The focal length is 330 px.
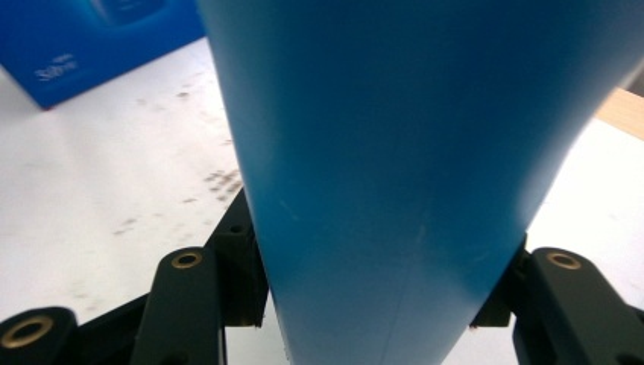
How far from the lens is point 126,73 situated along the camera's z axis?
354mm

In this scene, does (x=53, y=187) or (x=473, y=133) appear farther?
(x=53, y=187)

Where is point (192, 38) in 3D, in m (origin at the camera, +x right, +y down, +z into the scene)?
(-0.149, -0.167, 0.380)

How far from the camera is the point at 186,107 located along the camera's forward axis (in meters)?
0.314

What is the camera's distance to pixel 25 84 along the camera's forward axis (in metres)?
0.302

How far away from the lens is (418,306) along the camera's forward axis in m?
0.068

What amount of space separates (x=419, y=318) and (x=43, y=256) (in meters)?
0.267

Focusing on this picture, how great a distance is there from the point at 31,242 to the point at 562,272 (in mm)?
309

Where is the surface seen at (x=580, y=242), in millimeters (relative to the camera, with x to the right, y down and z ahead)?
(169, 39, 213)

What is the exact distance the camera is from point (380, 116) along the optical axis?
0.134 feet

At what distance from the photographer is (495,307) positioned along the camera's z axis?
0.081m

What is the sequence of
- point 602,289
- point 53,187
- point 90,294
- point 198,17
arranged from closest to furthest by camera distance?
point 602,289 → point 90,294 → point 53,187 → point 198,17

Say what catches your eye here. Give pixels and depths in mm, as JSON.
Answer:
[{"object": "box", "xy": [69, 46], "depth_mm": 307}, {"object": "bottle", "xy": [395, 152], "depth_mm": 44}]

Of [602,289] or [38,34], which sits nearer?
[602,289]

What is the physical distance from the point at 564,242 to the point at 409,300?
205 millimetres

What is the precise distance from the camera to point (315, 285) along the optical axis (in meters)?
0.066

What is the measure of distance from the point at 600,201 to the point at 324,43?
0.277 metres

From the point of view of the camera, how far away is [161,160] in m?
0.275
